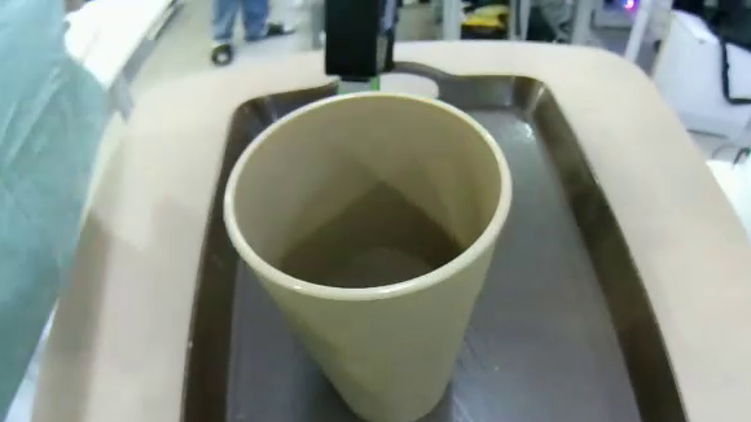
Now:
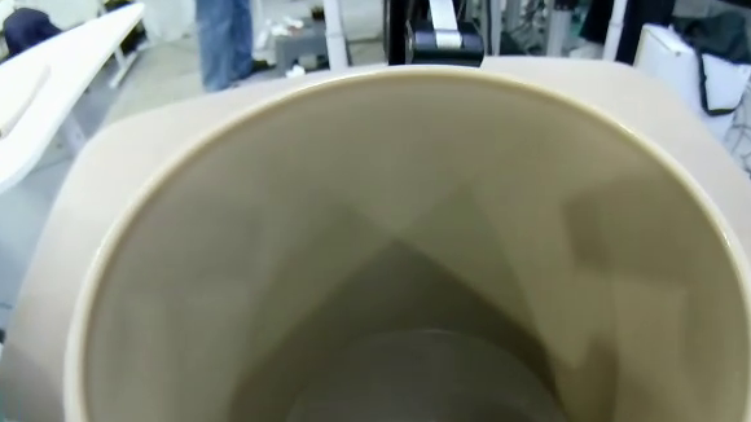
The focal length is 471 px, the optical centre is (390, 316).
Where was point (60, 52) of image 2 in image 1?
[108, 13]
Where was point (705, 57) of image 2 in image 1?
[728, 47]
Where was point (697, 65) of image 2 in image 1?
[720, 53]
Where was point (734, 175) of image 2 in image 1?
[688, 155]
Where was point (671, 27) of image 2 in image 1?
[698, 15]
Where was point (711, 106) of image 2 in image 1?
[732, 95]
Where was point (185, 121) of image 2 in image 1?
[226, 86]
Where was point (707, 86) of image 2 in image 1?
[729, 74]
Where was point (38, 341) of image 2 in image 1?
[102, 253]
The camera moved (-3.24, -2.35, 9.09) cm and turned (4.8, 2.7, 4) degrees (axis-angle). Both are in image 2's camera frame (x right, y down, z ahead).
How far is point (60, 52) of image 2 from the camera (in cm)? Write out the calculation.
In image 1: (108, 13)
Lens distortion: too large to triangulate
Depth by eye: about 62.9 cm
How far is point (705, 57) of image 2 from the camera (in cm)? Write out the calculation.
In image 1: (728, 47)
Lens distortion: too large to triangulate
Depth by eye: about 132.9 cm
